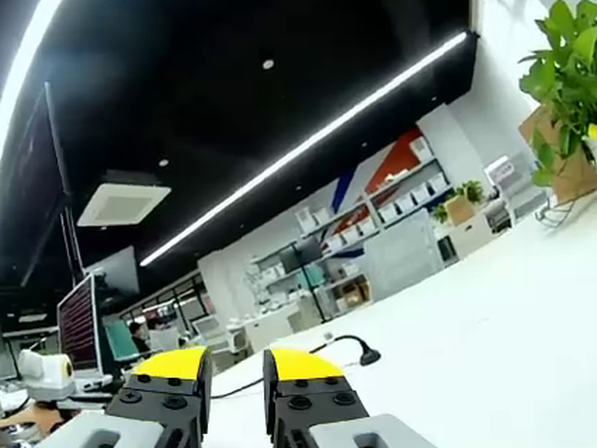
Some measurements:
Prompt: Which one is closer to the lens, pixel (224, 337) or the monitor at (77, 320), in this image? Return JSON.
Response: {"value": "monitor at (77, 320)"}

Prompt: camera to pixel (278, 21) distance pls
Report lengths in m. Return JSON.
Response: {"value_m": 1.99}

Prompt: the camera and pixel (242, 128) less than 1.4 m apart? Return JSON.
Response: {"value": false}

